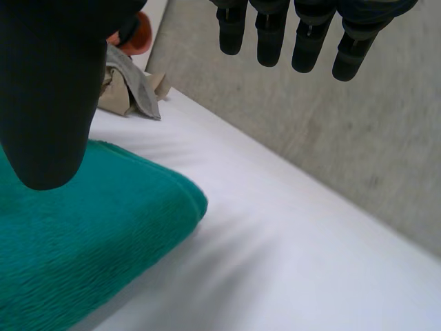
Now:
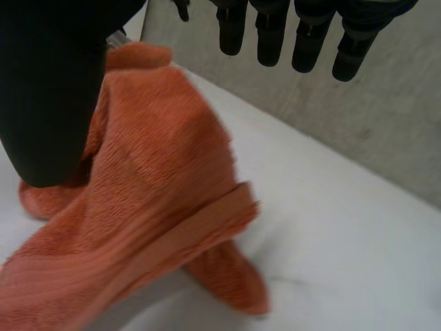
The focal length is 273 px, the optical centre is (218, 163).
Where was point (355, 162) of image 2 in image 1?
[363, 210]
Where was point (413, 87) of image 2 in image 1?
[428, 138]
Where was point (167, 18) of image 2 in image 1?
[175, 46]
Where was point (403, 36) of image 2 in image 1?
[418, 86]
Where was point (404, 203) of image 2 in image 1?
[420, 263]
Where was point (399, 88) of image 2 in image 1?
[413, 138]
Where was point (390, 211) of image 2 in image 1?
[407, 273]
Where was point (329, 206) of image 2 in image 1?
[344, 267]
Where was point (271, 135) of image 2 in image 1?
[277, 176]
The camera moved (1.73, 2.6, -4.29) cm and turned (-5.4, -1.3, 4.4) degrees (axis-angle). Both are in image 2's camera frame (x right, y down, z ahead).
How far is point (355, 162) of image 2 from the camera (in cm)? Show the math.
In image 1: (363, 210)
Lens distortion: small
Without the rotation = (363, 210) rotated by (5.4, 1.3, -4.4) degrees = (372, 173)
Parallax in x = 372 - 355 = 17 px
Pixels from centre = 372 - 218 = 154 px
Depth = (focal length · move right - pixels from centre · move ahead) / parallax = (273 · 1.73 - 154 · (-4.29)) / 17 = (472.29 - (-660.66)) / 17 = 1132.95 / 17 = 66.6 cm
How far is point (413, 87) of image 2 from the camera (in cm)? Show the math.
In image 1: (428, 138)
Lens distortion: small
Without the rotation = (428, 138) rotated by (5.4, 1.3, -4.4) degrees = (438, 94)
Parallax in x = 438 - 413 = 25 px
Pixels from centre = 438 - 218 = 220 px
Depth = (focal length · move right - pixels from centre · move ahead) / parallax = (273 · 1.73 - 220 · (-4.29)) / 25 = (472.29 - (-943.8)) / 25 = 1416.09 / 25 = 56.6 cm
